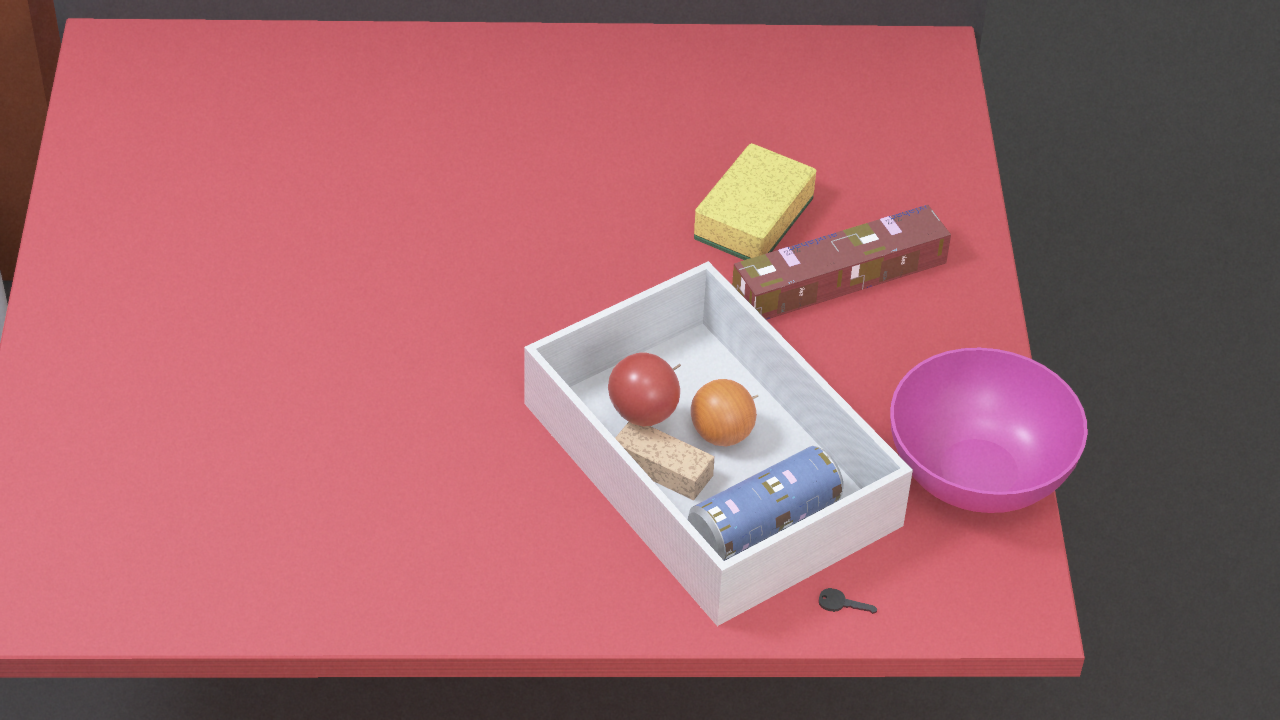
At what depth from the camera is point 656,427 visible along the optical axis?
228.5 cm

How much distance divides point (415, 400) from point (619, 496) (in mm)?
226

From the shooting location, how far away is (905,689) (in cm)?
288.3

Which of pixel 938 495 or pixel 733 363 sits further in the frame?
pixel 733 363

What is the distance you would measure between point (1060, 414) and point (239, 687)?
106.8 centimetres

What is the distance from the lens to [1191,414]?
3185mm

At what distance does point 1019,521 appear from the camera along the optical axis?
2.23 metres

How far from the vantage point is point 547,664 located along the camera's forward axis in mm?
2118

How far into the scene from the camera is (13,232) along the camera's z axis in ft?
10.55

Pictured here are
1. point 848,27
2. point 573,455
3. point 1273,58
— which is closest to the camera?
point 573,455

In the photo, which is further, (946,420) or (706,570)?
(946,420)

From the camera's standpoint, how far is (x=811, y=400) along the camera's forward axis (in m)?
2.25

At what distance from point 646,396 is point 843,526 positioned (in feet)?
0.68

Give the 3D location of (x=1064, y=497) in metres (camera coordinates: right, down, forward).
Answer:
(0.515, 0.167, 3.086)

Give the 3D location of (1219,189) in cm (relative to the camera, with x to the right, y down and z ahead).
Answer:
(79.2, -23.3, 347.2)

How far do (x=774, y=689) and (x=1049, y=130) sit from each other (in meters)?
1.05

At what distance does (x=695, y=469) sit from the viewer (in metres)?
2.22
